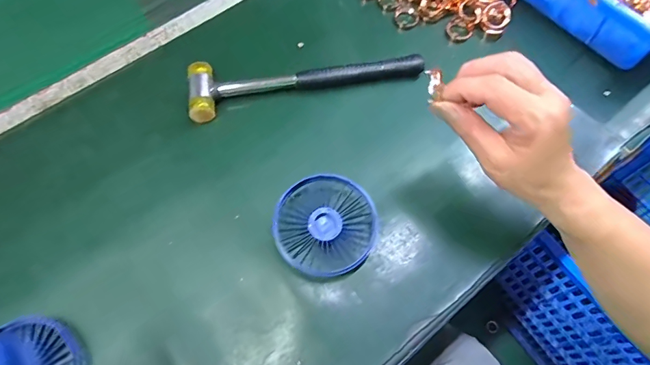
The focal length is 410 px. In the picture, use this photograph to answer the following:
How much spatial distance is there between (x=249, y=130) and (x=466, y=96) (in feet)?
0.73

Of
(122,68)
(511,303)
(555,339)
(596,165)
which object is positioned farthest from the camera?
(511,303)

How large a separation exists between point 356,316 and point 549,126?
0.663 feet

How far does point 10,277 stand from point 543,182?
428mm

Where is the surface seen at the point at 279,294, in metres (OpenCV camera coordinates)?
(-0.039, 0.095, 0.348)

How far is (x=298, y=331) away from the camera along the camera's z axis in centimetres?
33.1

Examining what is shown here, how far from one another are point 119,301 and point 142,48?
10.85 inches

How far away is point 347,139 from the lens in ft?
1.37

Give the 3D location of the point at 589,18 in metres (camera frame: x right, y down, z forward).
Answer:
(0.271, -0.168, 0.420)

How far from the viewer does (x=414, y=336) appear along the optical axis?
0.34 meters

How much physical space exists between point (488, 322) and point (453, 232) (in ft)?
2.46

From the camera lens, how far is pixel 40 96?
42.8 cm

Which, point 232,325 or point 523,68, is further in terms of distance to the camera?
point 232,325

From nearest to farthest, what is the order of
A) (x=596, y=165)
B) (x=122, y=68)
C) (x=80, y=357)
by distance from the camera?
1. (x=80, y=357)
2. (x=596, y=165)
3. (x=122, y=68)

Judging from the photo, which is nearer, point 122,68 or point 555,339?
point 122,68

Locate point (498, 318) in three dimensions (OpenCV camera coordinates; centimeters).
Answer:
(42.3, 33.1, 100.1)

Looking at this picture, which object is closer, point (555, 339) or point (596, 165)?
point (596, 165)

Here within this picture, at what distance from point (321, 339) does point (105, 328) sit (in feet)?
0.58

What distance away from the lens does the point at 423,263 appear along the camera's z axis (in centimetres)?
36.1

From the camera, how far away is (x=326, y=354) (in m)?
0.33

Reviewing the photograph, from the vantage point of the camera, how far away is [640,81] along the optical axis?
1.438 feet

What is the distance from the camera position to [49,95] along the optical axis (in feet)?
1.41

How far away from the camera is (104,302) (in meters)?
0.34
